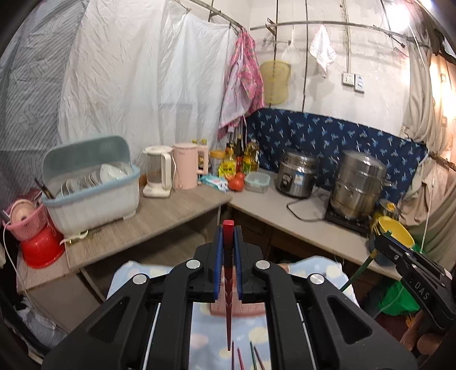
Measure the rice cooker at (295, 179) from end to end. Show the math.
Real span ≈ 27.2 cm
Edges: (291, 197), (303, 152)
Span in the image = √((303 - 291)² + (197 - 152)²) = 47 px
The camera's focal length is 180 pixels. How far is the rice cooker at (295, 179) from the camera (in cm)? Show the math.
Distance = focal length · real span / span in the image = 180 · 27.2 / 47 = 104.2 cm
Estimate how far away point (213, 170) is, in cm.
114.7
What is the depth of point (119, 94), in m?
0.61
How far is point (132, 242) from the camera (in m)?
0.51
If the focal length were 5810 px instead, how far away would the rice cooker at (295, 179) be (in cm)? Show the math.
Distance = focal length · real span / span in the image = 5810 · 27.2 / 47 = 3362.4 cm
